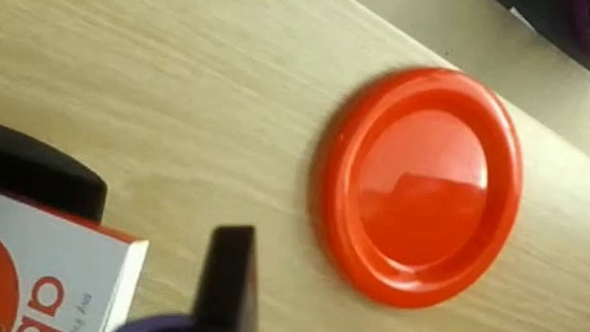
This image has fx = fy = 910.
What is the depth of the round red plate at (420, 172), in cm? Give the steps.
Real size ≈ 13.5 cm
Edge pixels: (419, 69), (419, 306)
Apparent size = 306 - 69 = 237 px
Distance = focal length × real size / apparent size = 910 × 13.5 / 237 = 51.8 cm
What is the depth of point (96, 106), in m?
0.42
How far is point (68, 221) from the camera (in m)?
0.34
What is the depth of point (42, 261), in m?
0.34
